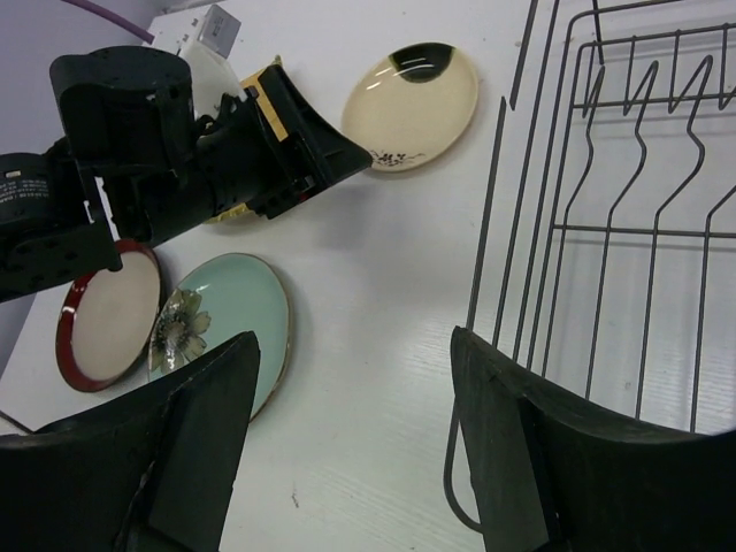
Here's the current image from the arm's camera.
The point at column 390, row 32 has a depth from the camera of 0.528 m.
As far as I can tell, the point at column 461, row 40 is 0.476 m from the camera.
The straight-line distance between the point at column 35, row 53 and the point at column 146, row 361 is 0.530 m.
Given the point at column 235, row 530 and the point at column 438, row 452, the farther one from the lens is the point at column 235, row 530.
The point at column 146, row 361 has a depth from the camera of 0.547 m.
The point at column 150, row 139 lies at roughly 0.260 m from the camera.
